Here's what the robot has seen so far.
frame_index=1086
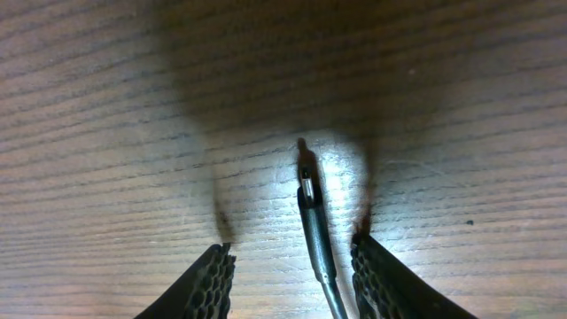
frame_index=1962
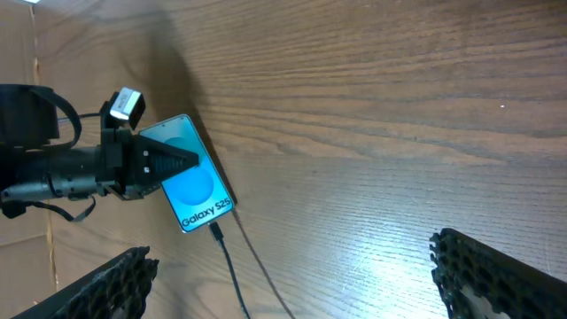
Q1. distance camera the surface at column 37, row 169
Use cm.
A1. 30.2

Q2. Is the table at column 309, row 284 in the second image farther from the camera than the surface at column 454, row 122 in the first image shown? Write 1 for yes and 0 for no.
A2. 1

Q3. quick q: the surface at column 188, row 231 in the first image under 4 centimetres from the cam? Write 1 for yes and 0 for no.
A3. 0

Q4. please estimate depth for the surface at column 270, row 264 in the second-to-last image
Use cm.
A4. 10.4

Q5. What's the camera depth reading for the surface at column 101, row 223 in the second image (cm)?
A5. 60.0

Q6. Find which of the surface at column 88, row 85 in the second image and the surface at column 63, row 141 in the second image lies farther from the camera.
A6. surface at column 63, row 141 in the second image

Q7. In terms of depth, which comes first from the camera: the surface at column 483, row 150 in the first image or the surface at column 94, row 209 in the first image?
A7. surface at column 483, row 150 in the first image

